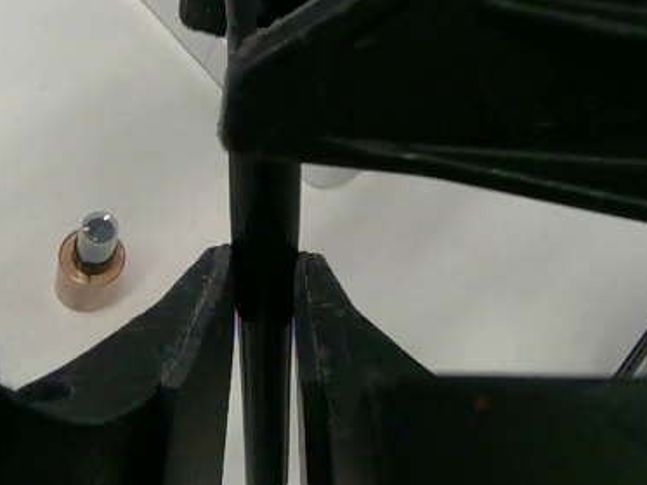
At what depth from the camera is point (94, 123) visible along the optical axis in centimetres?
45.6

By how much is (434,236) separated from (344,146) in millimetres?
456

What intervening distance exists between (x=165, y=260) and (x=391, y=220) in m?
0.18

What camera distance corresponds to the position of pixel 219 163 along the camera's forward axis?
1.583 feet

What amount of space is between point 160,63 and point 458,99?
0.45 meters

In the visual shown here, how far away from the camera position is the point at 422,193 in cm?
54.5

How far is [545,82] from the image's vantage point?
84 mm

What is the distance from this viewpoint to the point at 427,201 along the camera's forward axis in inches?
21.35

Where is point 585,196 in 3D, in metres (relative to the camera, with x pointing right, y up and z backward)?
(0.034, 0.006, -0.090)

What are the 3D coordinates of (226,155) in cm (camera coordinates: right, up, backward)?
(-7.0, 6.4, -48.6)

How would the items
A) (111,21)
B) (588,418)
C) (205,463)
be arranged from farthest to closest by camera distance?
(111,21)
(205,463)
(588,418)

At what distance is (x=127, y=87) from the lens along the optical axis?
0.48 metres

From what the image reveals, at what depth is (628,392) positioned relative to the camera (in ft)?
0.12

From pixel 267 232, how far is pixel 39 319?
12.29 inches

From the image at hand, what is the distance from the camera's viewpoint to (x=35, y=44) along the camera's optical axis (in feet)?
1.51

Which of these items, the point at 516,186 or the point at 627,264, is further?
the point at 627,264

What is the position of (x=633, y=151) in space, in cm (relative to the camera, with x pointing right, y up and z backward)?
(4.2, 1.2, -9.2)

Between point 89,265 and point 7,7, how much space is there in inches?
9.07

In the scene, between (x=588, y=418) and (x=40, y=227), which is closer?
(x=588, y=418)

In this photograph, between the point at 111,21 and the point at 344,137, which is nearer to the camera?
the point at 344,137

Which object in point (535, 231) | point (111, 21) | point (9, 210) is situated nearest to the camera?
point (9, 210)

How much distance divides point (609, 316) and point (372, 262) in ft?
0.71

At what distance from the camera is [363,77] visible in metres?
0.08
